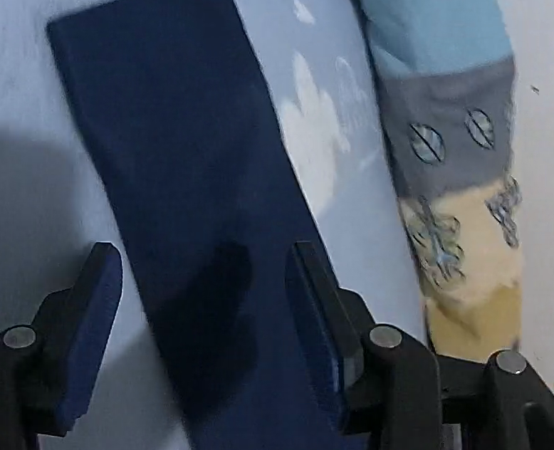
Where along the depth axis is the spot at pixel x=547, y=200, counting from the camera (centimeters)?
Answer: 87.0 cm.
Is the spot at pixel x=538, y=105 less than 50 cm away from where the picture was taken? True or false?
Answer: False.
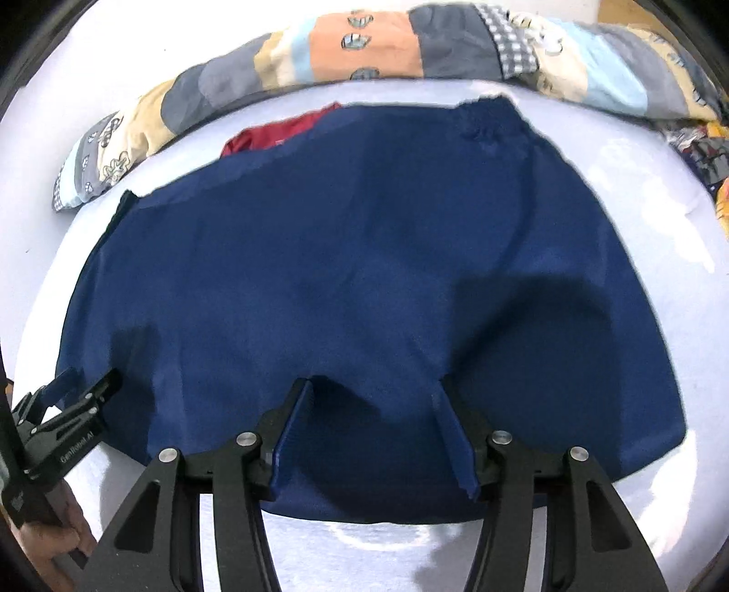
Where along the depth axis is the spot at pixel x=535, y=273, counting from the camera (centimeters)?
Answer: 12.4 cm.
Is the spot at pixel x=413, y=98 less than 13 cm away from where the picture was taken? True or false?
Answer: False.
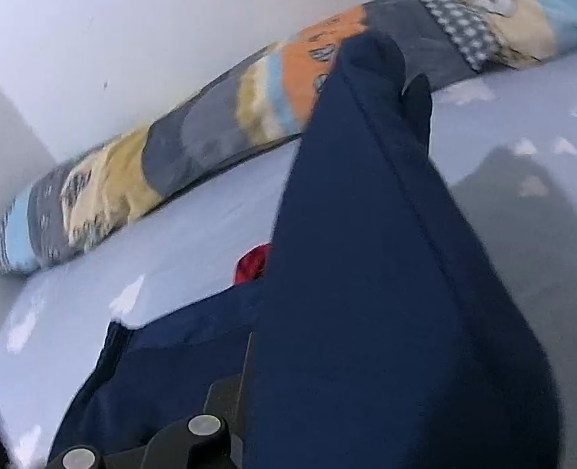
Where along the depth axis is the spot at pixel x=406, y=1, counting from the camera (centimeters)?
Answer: 55.0 cm.
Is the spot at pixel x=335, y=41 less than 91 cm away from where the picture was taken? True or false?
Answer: True.
